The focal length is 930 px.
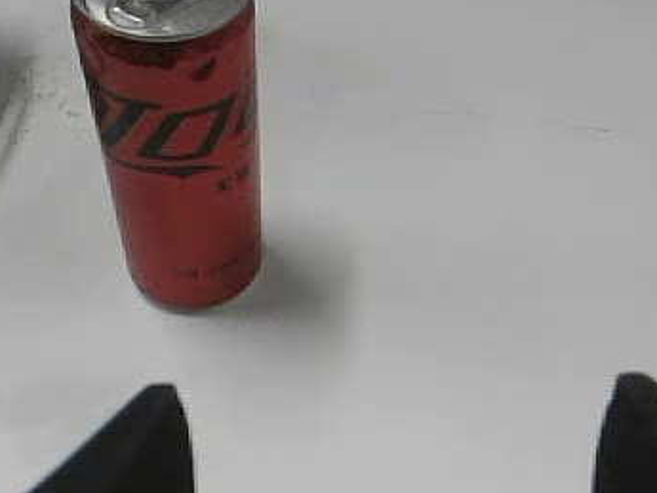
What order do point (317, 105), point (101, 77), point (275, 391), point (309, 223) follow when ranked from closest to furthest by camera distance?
point (101, 77) → point (275, 391) → point (309, 223) → point (317, 105)

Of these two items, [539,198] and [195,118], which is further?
[539,198]

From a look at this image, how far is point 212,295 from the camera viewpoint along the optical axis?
0.368 m

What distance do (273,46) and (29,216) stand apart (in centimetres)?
15.3

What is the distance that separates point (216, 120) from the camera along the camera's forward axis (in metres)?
0.299

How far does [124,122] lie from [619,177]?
0.786ft

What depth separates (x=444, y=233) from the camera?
1.326 feet

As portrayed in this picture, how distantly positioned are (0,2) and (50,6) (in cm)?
2.4

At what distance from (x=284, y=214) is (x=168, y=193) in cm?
9.7

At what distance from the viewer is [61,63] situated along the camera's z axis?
1.528ft

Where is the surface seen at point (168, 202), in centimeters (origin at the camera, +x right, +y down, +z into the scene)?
(-5.4, -1.5, 32.2)

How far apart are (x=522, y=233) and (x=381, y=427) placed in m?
0.117

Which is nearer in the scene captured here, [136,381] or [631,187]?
[136,381]

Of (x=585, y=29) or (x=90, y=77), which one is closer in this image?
(x=90, y=77)

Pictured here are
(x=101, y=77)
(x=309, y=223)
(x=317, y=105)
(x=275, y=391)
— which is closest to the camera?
(x=101, y=77)

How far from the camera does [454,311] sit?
0.377 meters

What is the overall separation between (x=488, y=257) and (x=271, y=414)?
0.117m

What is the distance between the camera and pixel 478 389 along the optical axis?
35.4 centimetres

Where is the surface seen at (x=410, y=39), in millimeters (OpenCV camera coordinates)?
(43, -109, 490)

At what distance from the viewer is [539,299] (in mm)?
382

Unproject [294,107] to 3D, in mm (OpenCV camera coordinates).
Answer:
(-16, -67, 453)

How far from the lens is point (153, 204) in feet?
1.062

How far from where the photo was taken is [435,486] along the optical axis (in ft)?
1.073
